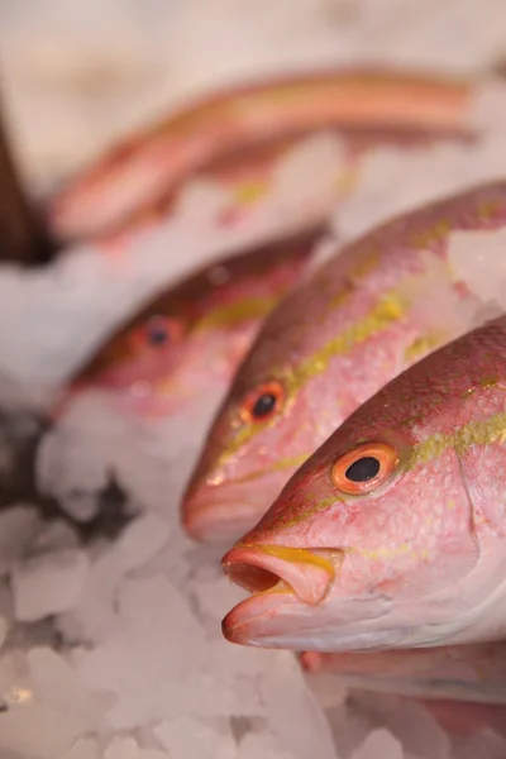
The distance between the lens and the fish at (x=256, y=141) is 60.5 cm.
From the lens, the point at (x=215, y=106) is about 61.5 cm away.
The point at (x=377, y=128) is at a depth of 60.1 cm.
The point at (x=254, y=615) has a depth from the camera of 31.7 cm.
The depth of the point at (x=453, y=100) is 59.4 cm.
